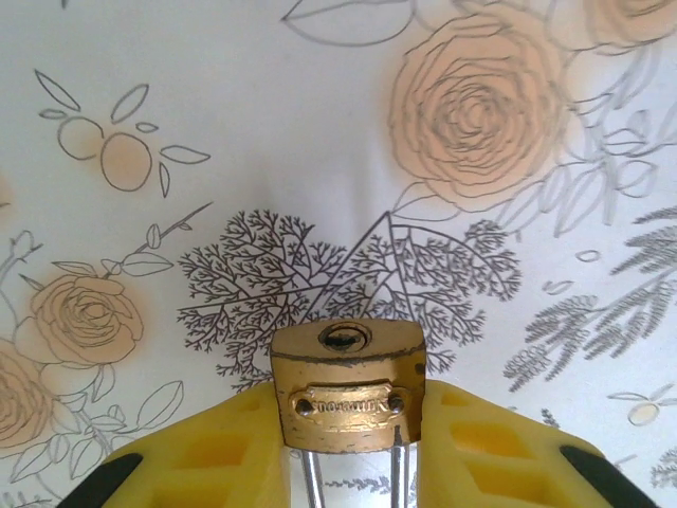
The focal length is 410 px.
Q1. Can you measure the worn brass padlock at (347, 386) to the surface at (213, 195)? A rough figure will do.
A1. 2 in

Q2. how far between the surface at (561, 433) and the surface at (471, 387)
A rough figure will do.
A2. 2 in

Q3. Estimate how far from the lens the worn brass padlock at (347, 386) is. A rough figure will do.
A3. 3 in

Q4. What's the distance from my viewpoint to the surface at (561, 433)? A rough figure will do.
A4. 3 in

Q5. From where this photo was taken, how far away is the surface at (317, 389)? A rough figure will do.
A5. 3 in

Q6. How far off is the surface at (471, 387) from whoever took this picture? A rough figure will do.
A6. 5 in

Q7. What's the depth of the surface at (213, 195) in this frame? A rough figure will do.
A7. 4 in

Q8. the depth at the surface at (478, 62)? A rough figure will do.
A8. 3 in

